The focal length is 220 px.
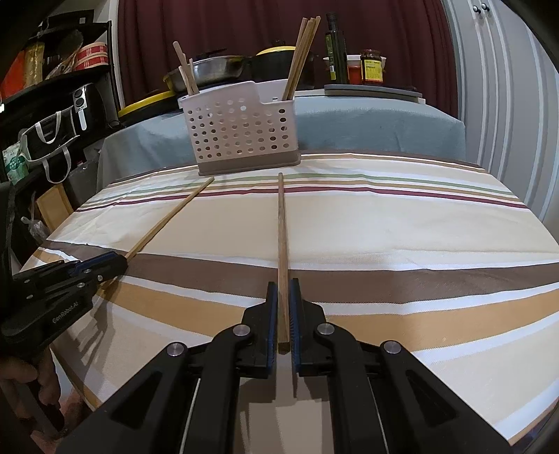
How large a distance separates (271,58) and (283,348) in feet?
2.388

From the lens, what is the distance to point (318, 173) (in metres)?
0.292

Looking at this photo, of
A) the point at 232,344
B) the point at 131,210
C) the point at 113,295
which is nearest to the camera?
the point at 232,344

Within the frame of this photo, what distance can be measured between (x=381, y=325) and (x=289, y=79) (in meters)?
0.310

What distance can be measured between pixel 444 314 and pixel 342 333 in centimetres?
8.4

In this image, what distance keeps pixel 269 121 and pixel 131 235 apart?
0.258m

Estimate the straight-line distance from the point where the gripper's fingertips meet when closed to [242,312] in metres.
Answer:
0.029

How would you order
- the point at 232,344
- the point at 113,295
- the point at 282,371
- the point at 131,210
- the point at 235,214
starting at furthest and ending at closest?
the point at 131,210 → the point at 235,214 → the point at 113,295 → the point at 282,371 → the point at 232,344

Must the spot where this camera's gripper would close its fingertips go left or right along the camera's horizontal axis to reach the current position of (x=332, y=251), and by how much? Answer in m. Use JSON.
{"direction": "right", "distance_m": 0.038}

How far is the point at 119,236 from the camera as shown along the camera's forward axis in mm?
225

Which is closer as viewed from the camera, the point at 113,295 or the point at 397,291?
the point at 397,291

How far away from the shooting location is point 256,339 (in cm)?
7.4

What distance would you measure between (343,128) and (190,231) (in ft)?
1.403

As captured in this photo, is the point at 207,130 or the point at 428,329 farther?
the point at 207,130

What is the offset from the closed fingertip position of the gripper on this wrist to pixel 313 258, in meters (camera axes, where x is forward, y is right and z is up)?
(0.029, 0.022, 0.019)

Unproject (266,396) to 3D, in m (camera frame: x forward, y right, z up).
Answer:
(0.083, -0.008, -0.079)

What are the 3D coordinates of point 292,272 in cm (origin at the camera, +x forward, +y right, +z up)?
(15.0, 0.8, -2.6)

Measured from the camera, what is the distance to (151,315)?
0.127 metres

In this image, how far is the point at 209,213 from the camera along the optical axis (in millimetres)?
238

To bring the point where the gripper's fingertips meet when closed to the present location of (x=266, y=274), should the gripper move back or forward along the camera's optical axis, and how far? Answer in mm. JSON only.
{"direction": "forward", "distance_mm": 22}

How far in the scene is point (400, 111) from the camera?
1.292 feet

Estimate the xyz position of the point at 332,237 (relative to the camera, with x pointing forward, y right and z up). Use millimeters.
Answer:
(175, 42, -2)

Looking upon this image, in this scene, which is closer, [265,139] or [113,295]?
[113,295]

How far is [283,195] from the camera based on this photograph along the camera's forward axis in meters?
0.246

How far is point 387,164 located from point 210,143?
11.64 inches

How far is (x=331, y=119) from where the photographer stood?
448mm

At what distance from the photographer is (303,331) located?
7.7 cm
